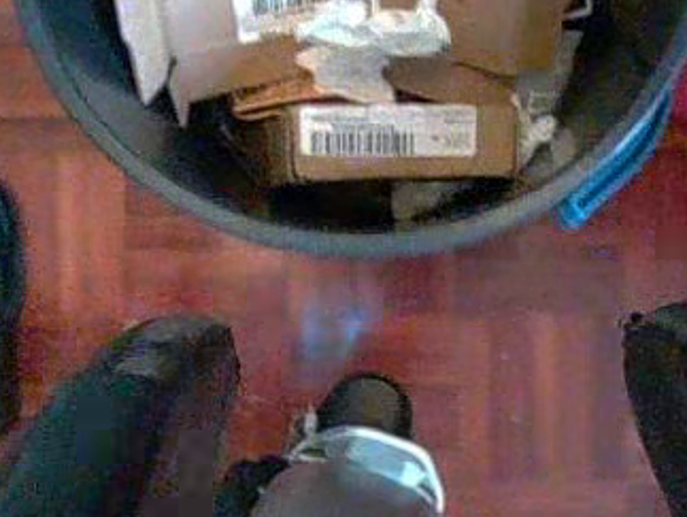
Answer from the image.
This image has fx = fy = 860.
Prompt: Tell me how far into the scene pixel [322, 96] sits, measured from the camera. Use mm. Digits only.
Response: 437

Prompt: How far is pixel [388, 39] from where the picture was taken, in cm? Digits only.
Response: 43.5

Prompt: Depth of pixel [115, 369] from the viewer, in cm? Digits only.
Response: 7.9

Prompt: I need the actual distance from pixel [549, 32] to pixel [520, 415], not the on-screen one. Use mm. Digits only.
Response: 302

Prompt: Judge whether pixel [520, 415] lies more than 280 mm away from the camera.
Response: yes

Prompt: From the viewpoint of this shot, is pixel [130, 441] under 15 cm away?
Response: yes

